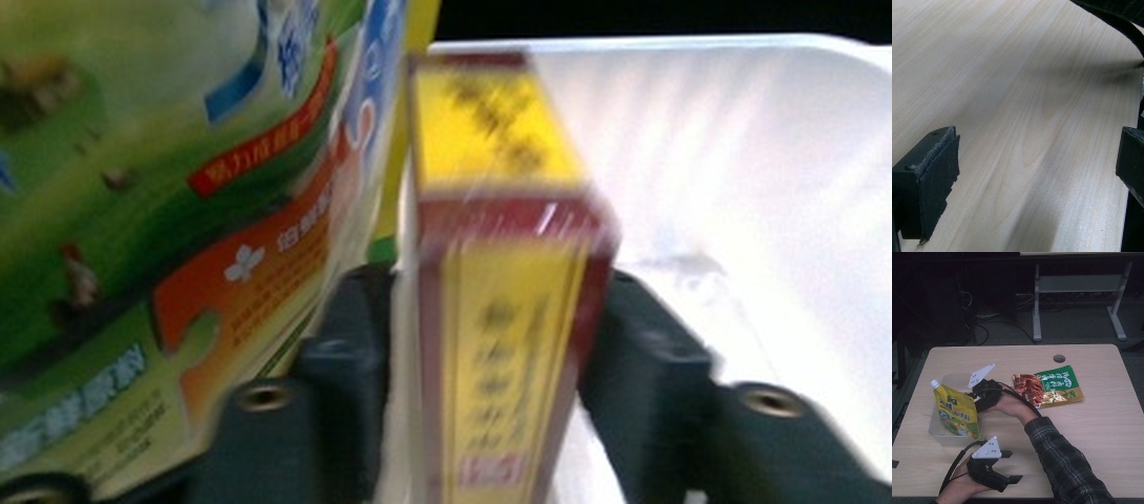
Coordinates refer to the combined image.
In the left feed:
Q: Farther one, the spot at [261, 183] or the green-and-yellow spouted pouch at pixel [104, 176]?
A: the spot at [261, 183]
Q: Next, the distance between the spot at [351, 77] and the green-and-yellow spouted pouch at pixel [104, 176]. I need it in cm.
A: 3.9 cm
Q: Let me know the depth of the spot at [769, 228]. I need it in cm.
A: 20.2 cm
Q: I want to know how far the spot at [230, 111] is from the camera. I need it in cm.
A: 6.3 cm
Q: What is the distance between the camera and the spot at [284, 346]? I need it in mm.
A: 90 mm
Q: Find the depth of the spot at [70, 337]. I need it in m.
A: 0.056 m
